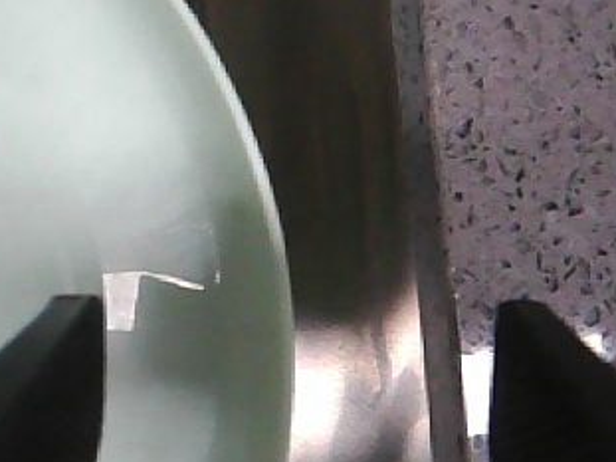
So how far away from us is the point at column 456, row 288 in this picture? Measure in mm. 176 millimeters
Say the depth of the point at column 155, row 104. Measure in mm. 160 millimeters
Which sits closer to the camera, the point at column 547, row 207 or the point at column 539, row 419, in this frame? the point at column 539, row 419
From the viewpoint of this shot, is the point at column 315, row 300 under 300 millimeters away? yes
